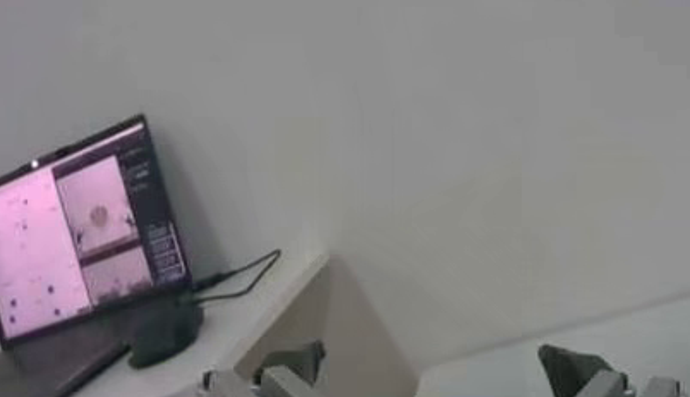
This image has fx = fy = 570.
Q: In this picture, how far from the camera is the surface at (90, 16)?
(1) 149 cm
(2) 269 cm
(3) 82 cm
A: (3)
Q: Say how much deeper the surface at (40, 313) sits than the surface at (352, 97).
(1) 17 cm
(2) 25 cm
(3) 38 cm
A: (1)
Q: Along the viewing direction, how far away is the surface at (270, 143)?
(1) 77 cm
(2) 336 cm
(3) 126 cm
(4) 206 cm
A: (1)
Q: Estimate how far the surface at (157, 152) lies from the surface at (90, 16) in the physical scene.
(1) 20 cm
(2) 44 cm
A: (1)
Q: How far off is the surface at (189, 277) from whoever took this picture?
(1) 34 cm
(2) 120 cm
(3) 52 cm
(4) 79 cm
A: (4)
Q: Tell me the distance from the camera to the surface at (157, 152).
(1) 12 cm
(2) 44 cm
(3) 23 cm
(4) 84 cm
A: (4)
